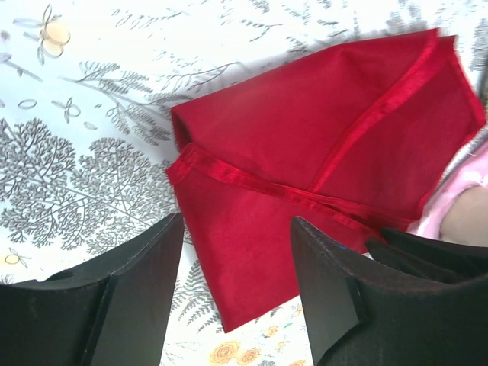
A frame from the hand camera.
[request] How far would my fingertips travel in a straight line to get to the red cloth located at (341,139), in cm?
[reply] approx 13.8 centimetres
